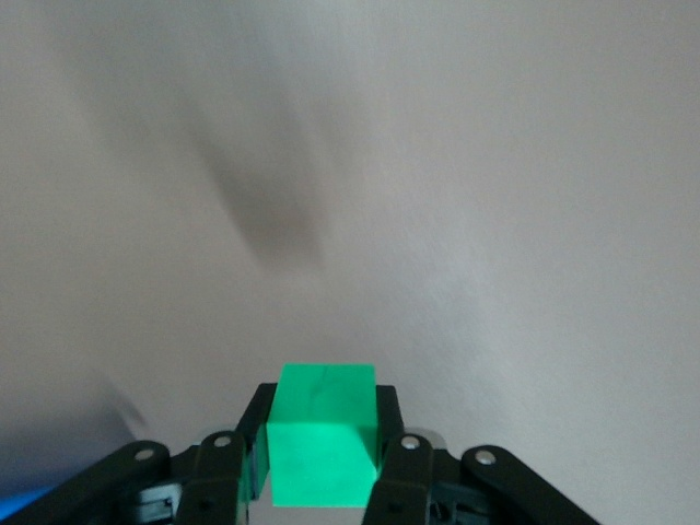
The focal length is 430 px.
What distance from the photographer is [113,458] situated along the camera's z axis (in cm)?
10.8

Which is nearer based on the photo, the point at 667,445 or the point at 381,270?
the point at 381,270

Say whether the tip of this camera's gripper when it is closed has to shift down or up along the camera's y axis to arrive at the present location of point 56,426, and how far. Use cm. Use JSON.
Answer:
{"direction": "down", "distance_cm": 4.9}

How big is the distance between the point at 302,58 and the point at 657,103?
7.41 inches

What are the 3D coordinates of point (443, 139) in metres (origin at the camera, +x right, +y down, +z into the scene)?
(0.049, -0.069, 0.229)

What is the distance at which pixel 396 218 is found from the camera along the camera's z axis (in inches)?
9.60

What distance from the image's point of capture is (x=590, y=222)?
0.800 ft

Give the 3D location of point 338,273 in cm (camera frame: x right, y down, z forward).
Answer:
(-0.9, 0.4, 25.5)

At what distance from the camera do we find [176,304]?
0.26 meters

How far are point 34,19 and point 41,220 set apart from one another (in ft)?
0.34

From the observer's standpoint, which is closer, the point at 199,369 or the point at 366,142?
the point at 366,142

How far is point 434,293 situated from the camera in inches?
10.20

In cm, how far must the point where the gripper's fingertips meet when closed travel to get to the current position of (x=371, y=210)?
12.4

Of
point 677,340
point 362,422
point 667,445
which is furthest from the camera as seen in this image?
point 667,445

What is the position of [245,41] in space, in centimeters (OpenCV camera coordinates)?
(-5.5, -11.5, 21.3)

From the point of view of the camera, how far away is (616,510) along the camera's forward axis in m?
0.32

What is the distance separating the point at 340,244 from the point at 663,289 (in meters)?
0.20

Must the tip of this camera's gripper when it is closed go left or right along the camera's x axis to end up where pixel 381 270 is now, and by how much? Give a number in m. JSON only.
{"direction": "right", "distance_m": 0.027}

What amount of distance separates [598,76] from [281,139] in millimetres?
169

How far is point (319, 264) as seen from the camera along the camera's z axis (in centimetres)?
25.3

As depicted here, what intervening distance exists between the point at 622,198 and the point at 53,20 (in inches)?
12.46

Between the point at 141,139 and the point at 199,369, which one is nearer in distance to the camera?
the point at 141,139

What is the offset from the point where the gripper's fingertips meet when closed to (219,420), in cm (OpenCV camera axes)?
(-8.2, 4.3, 12.6)

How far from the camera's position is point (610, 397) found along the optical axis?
0.28 metres

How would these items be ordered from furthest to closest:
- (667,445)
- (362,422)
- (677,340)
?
1. (667,445)
2. (677,340)
3. (362,422)

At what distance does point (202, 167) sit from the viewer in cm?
23.5

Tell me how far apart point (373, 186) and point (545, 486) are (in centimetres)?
17.3
